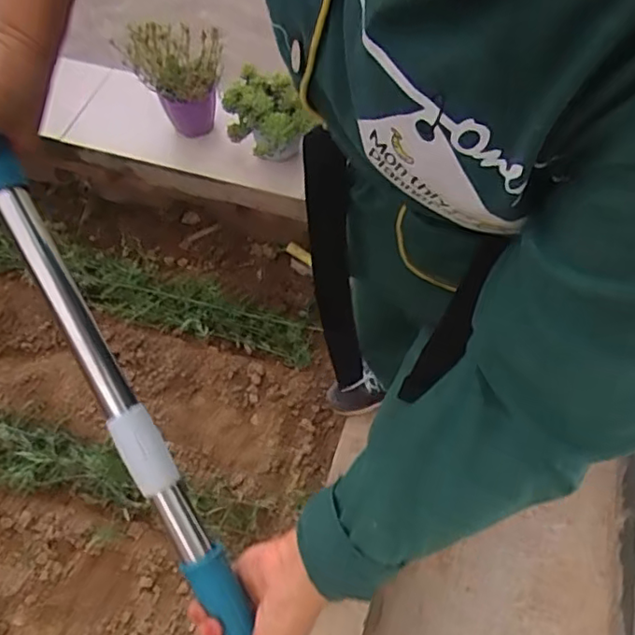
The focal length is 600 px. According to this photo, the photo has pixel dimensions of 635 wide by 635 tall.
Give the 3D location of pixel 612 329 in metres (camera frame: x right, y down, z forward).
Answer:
(0.105, 0.004, 0.212)

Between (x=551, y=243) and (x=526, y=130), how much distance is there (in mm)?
44

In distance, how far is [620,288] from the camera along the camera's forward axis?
196mm

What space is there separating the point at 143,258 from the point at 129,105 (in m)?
0.413

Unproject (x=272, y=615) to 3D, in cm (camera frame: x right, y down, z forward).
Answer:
(-3.0, 20.1, 40.1)

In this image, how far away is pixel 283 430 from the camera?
1355mm

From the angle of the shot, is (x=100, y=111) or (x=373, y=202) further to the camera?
(x=100, y=111)

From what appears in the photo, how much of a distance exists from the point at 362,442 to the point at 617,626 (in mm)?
614

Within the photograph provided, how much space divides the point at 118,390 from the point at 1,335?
1218 millimetres

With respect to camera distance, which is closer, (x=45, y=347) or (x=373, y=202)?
(x=373, y=202)

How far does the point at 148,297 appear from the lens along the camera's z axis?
1.505 meters

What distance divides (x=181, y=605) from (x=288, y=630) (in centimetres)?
88.7

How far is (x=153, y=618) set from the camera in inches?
45.37

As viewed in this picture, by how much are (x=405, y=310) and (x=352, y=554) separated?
11.46 inches

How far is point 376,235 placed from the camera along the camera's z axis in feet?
1.629

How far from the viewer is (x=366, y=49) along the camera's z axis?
0.234 m

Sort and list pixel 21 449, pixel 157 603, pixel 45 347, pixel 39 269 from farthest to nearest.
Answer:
pixel 45 347
pixel 21 449
pixel 157 603
pixel 39 269

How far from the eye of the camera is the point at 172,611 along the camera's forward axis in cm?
116.0

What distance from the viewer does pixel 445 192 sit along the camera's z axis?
0.257 m

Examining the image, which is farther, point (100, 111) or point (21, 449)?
point (100, 111)

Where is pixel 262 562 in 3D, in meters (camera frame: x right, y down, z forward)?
(-0.038, 0.172, 0.419)

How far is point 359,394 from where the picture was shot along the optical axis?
4.053 feet

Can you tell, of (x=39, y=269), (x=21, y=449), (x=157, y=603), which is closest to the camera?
(x=39, y=269)
